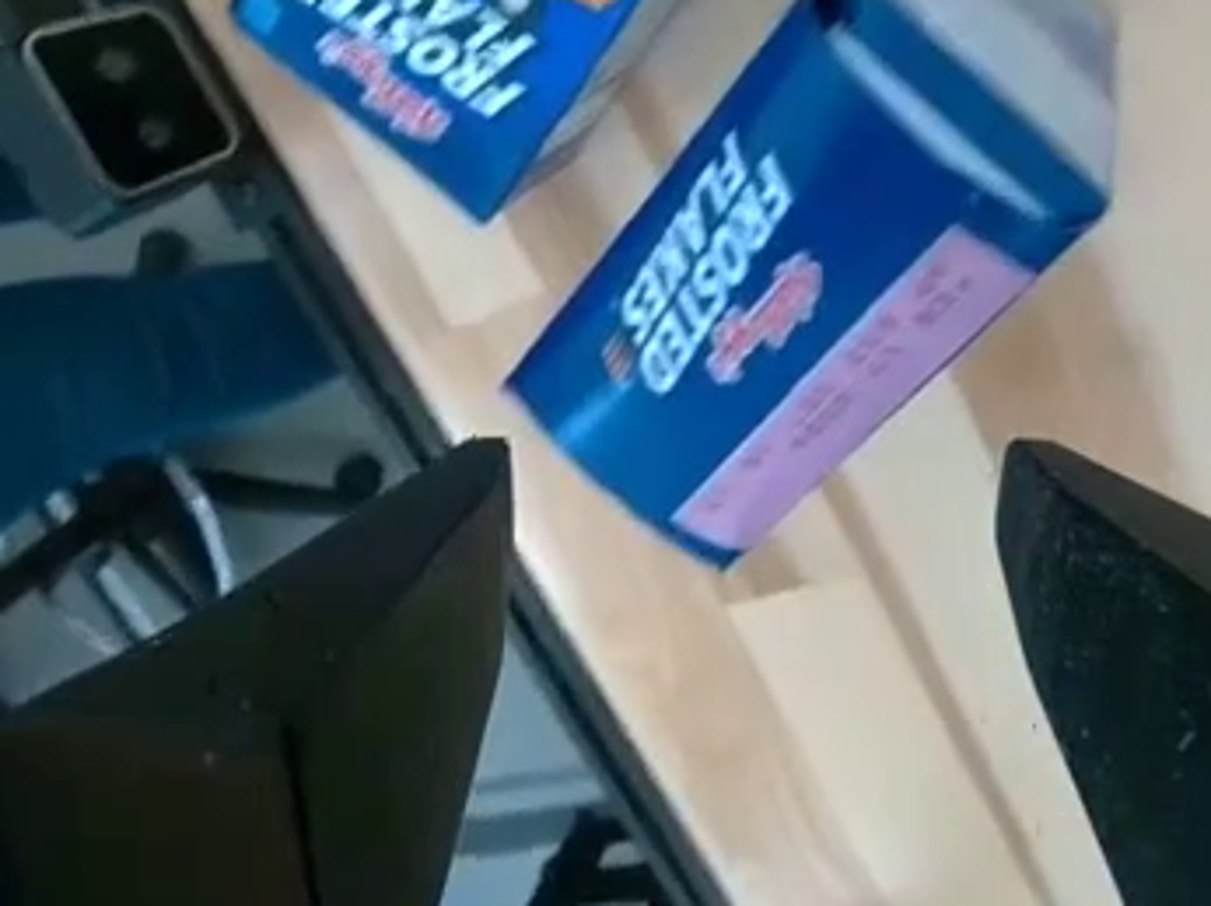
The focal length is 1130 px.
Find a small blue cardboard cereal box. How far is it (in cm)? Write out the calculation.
Pixel: (890, 180)
Edges: (710, 119), (969, 343)
Apparent size = √((969 − 710)² + (343 − 119)²) = 342 px
Physical size ≈ 3.7 cm
Distance = focal length × physical size ÷ apparent size = 1130 × 3.7 ÷ 342 = 12.2 cm
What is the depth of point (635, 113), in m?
0.26
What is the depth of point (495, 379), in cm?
30.8
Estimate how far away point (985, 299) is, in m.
0.12
